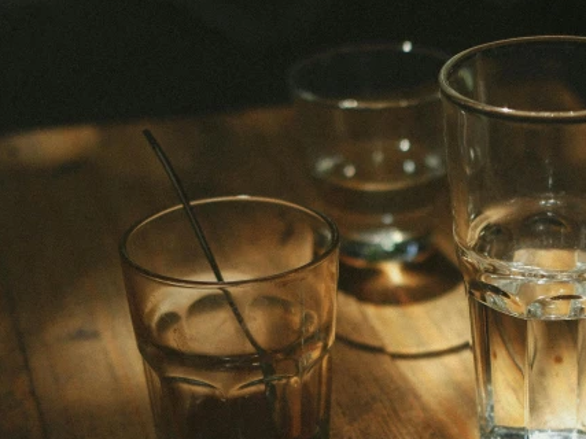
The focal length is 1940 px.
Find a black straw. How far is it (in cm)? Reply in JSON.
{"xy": [214, 265], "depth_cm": 67.9}
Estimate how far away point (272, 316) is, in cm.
68.3
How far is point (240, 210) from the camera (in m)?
0.73
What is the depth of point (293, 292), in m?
0.68
